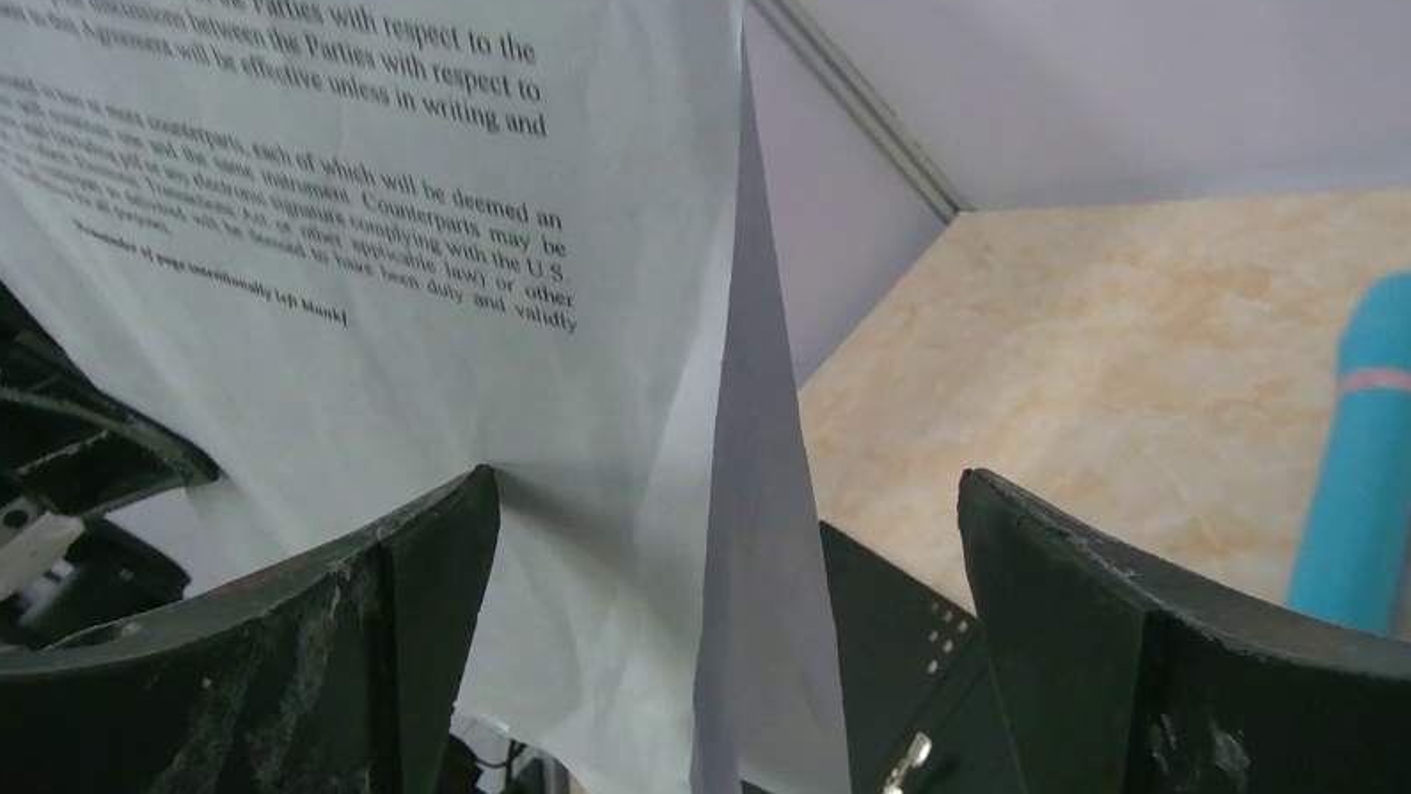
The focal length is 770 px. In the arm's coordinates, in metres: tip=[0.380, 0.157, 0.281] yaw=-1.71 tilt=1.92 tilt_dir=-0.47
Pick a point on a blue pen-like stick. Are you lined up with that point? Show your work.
Blue pen-like stick: pixel (1408, 345)
Where the gripper would land if lowered straight down: (727, 484)
Error right in the picture ≈ 0.193 m
Error up in the picture ≈ 0.180 m
Picture right, in the arm's axes = (cos(yaw), sin(yaw)) = (cos(-1.71), sin(-1.71)) = (-0.139, -0.990)
Picture up, in the arm's axes = (-sin(yaw), cos(yaw)) = (0.990, -0.139)
Move = error right × picture right + error up × picture up = 0.193 × (-0.139, -0.990) + 0.180 × (0.990, -0.139) = (0.151, -0.216) m
Target = tip + move = (0.380, 0.157) + (0.151, -0.216) = (0.531, -0.059) m
Distance to move = √(0.151² + (-0.216)²) = 0.264 m
Lined up (within 0.02 m)? 0.264 ≥ 0.02, so no
